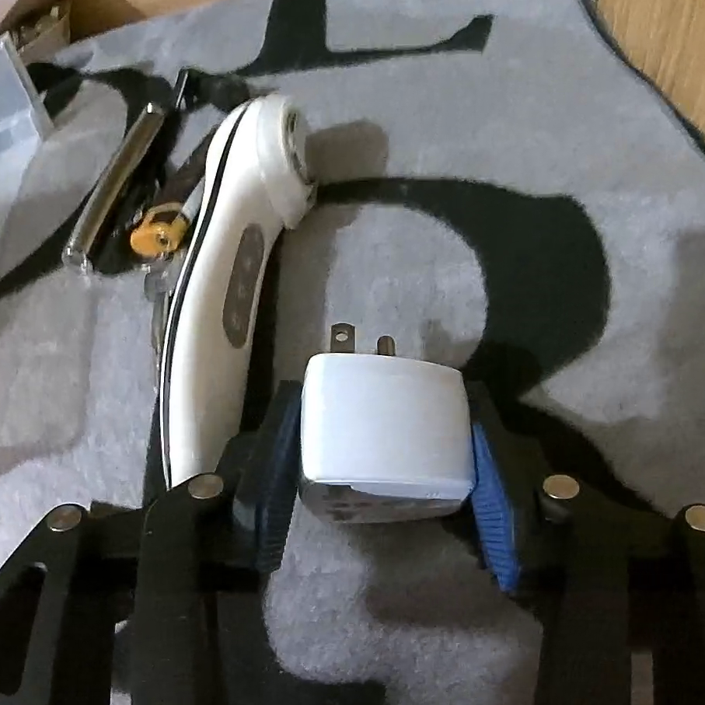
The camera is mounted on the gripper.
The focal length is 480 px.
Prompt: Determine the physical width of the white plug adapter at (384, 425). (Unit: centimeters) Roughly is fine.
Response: 4cm

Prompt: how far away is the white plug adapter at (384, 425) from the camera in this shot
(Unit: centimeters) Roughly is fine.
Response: 9cm

